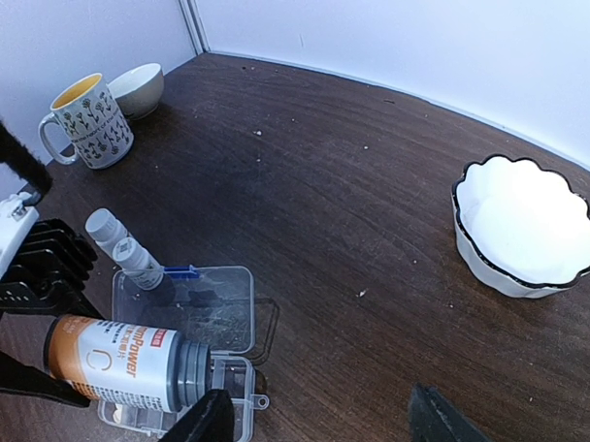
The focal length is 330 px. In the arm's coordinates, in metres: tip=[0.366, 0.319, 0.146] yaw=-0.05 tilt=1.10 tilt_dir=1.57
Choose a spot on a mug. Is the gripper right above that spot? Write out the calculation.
Mug: pixel (84, 110)
Where the gripper would land: (341, 433)
Gap right in the image ≈ -0.301 m
Gap up in the image ≈ 0.320 m
Image right, in the arm's axes = (cos(yaw), sin(yaw)) = (cos(-0.05), sin(-0.05)) = (0.999, -0.050)
Image up, in the arm's axes = (-sin(yaw), cos(yaw)) = (0.050, 0.999)
Move = gap right · image right + gap up · image up = -0.301 · (0.999, -0.050) + 0.320 · (0.050, 0.999) = (-0.285, 0.335) m
Target = tip + move = (0.366, 0.319) + (-0.285, 0.335) = (0.081, 0.654) m
Length of the move = √((-0.285)² + 0.335²) = 0.440 m
Lined up (within 0.02 m)? 0.440 ≥ 0.02, so no
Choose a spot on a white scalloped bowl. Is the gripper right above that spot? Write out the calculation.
White scalloped bowl: pixel (527, 233)
Where the gripper would land: (341, 433)
Gap right in the image ≈ 0.182 m
Gap up in the image ≈ 0.144 m
Image right, in the arm's axes = (cos(yaw), sin(yaw)) = (cos(-0.05), sin(-0.05)) = (0.999, -0.050)
Image up, in the arm's axes = (-sin(yaw), cos(yaw)) = (0.050, 0.999)
Move = gap right · image right + gap up · image up = 0.182 · (0.999, -0.050) + 0.144 · (0.050, 0.999) = (0.189, 0.135) m
Target = tip + move = (0.366, 0.319) + (0.189, 0.135) = (0.555, 0.454) m
Length of the move = √(0.189² + 0.135²) = 0.232 m
Lined up (within 0.02 m)? 0.232 ≥ 0.02, so no
